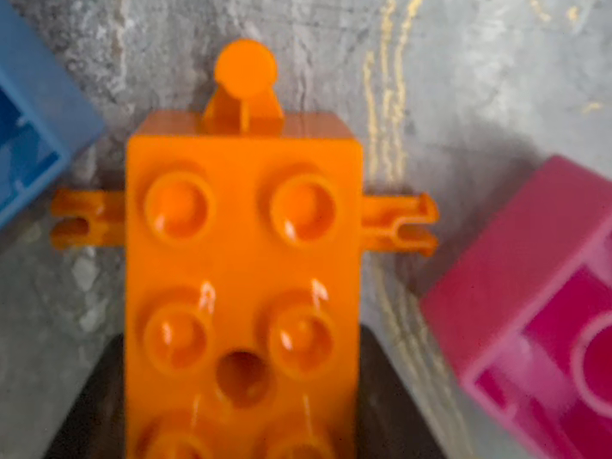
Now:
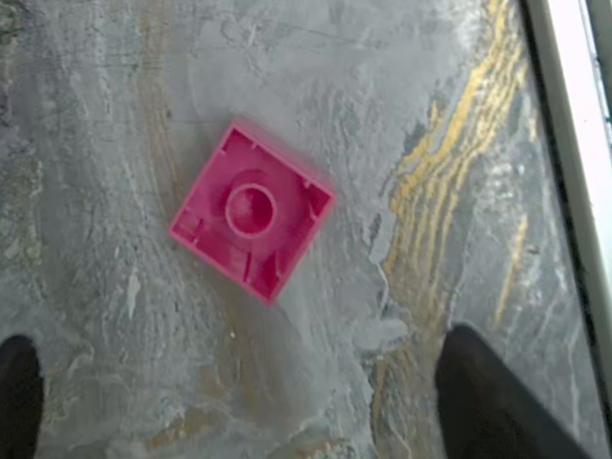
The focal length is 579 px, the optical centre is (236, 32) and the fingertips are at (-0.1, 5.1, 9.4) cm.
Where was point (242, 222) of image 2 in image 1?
[603, 383]
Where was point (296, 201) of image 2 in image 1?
out of view
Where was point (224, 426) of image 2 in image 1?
out of view
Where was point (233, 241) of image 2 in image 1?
[581, 416]
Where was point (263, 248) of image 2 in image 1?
out of view
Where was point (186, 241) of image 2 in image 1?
[494, 404]
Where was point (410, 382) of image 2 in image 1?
out of view
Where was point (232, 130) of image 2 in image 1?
out of view
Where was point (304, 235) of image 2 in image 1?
out of view
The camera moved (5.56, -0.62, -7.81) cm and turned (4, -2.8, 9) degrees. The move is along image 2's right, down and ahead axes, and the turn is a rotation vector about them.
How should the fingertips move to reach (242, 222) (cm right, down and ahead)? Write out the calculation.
Same point in image 1: (603, 383)
Lens distortion: small
Without the rotation = (603, 383) rotated by (-4, 2.8, -9) degrees = (720, 384)
Disparity in x = 720 − 242 = 478 px
Pixels from centre = 720 − 236 = 484 px
Depth = (focal length × move right − pixels from centre × move ahead) / disparity = (579 × 5.56 − 484 × (-7.81)) / 478 = (3219.24 − (-3780.04)) / 478 = 6999.28 / 478 = 14.6 cm
Right of the camera ≈ 0.2 cm
Down from the camera ≈ 4.5 cm
Offset = (right, down, depth) − fingertips = (0.2, 4.5, 14.6) − (-0.1, 5.1, 9.4) = (0.3, -0.6, 5.2) cm
Would closing now pinch that exact spot? no
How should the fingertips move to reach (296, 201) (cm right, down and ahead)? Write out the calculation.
Same point in image 1: out of view, so can't triangulate
Depth ≈ 14.9 cm
Right of the camera ≈ 1.5 cm
Down from the camera ≈ 4.1 cm
Offset = (right, down, depth) − fingertips = (1.5, 4.1, 14.9) − (-0.1, 5.1, 9.4) = (1.6, -1.0, 5.5) cm
Would closing now pinch that exact spot? no
